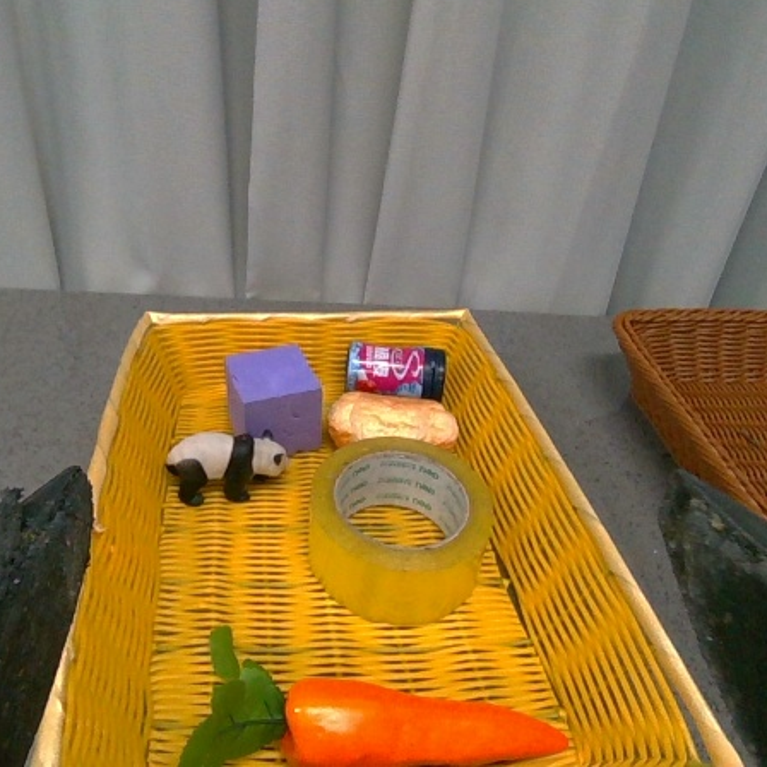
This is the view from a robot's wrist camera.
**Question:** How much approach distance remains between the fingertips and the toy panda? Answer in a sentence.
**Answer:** The forward distance from the fingertips along the gripper's pointing direction to the toy panda is 11.1 in.

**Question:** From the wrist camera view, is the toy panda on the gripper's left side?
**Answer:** Yes.

